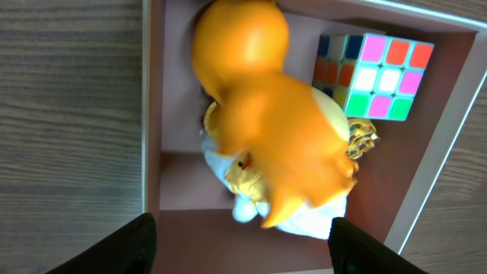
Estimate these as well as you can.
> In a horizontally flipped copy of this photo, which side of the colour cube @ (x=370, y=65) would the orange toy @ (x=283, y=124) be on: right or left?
Right.
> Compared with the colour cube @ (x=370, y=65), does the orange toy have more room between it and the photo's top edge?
Yes.
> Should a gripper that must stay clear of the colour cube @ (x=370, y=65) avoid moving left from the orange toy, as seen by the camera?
No.
